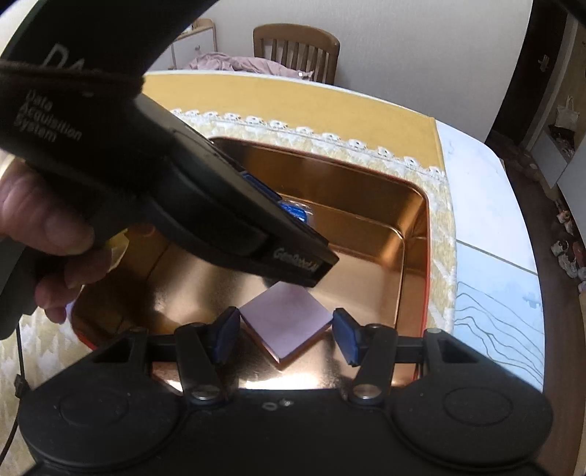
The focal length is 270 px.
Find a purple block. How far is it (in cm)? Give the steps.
Position in the image: (285, 316)
Endpoints: (258, 336), (312, 296)
Apparent span = √((312 - 258)² + (336 - 296)²) = 67 px
Real span ≈ 3.7 cm
Distance from the camera = focal length × real span / apparent span = 270 × 3.7 / 67 = 14.9 cm
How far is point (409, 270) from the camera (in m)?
0.18
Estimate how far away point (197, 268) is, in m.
0.20
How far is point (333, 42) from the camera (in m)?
0.70
